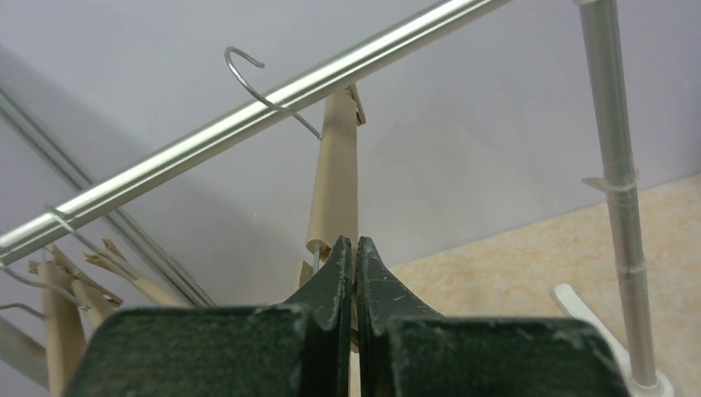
Question: What's the depth to point (203, 361) in m? A rough figure will do. Number only.
Answer: 0.03

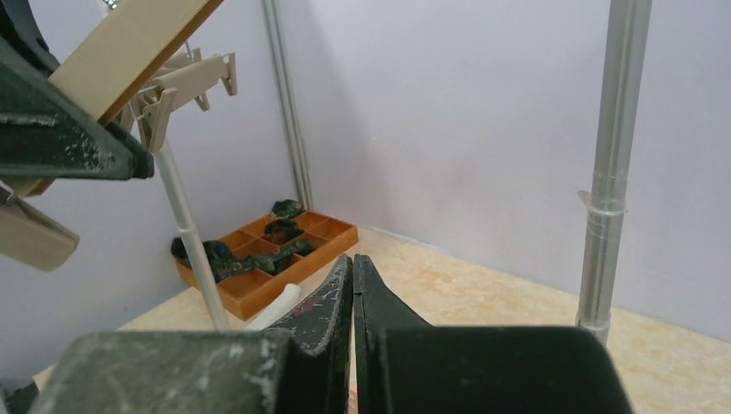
Question: What's the depth to point (314, 63) in m? A rough figure will do. Number only.
Answer: 0.90

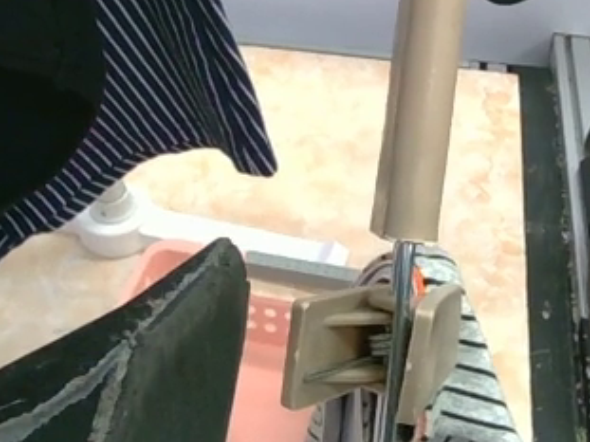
Question: What's the depth to point (245, 137) in m? A rough figure will do. Number only.
Answer: 0.37

